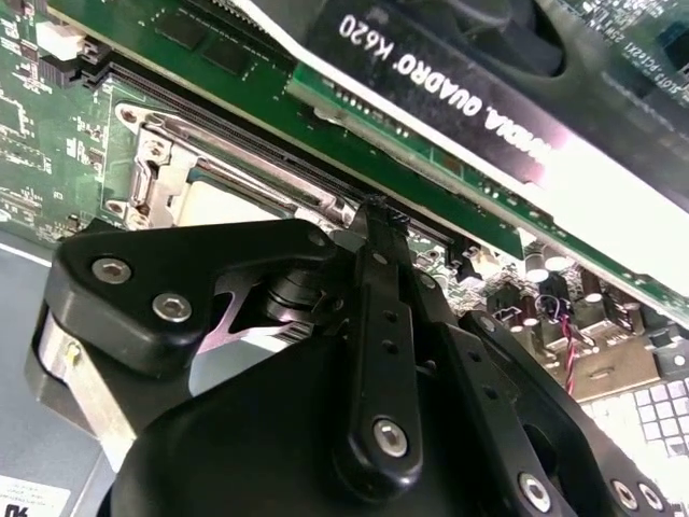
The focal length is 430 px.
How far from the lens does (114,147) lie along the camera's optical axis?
160 millimetres

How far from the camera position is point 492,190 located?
61 millimetres

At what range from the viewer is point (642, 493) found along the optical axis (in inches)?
3.03

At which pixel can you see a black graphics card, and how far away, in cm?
(452, 65), 4.8 cm

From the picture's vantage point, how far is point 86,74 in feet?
0.397

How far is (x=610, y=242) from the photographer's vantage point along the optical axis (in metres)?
0.063

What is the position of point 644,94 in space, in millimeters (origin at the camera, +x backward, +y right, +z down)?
(-80, 57, -31)

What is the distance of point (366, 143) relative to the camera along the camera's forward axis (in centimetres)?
11.6

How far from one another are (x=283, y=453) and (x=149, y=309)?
0.105 feet

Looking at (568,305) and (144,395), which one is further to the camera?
(568,305)

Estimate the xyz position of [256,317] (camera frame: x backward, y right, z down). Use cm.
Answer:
(-10.9, -2.2, 1.6)

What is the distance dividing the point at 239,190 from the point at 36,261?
138 millimetres

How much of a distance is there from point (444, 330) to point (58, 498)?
188 mm

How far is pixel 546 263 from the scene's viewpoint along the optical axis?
0.160 metres

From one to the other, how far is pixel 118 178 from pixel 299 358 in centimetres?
13.6

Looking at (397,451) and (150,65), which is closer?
(397,451)

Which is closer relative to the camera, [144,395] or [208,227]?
[144,395]

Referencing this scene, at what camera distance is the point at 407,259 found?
130mm
